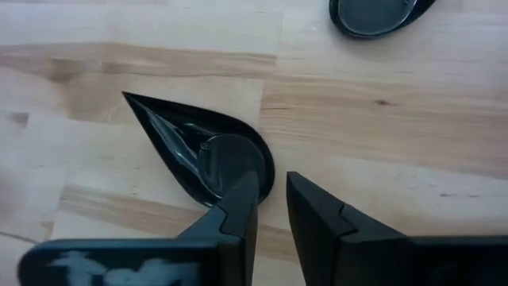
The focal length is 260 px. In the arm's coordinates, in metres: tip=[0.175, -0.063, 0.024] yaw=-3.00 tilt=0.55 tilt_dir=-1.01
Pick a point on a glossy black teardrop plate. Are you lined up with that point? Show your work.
Glossy black teardrop plate: pixel (212, 149)
Spot straight below the gripper: (287, 183)
Gap right in the picture ≈ -0.042 m
Gap up in the picture ≈ 0.019 m
Picture right, in the arm's axes = (cos(yaw), sin(yaw)) = (cos(-3.00), sin(-3.00)) = (-0.990, -0.141)
Picture up, in the arm's axes = (-sin(yaw), cos(yaw)) = (0.141, -0.990)
Move = gap right · picture right + gap up · picture up = -0.042 · (-0.990, -0.141) + 0.019 · (0.141, -0.990) = (0.044, -0.013) m
New position = tip + move = (0.175, -0.063) + (0.044, -0.013) = (0.219, -0.076) m
Distance to move = √(0.044² + (-0.013)²) = 0.046 m
Lined up (within 0.02 m)? 0.046 ≥ 0.02, so no
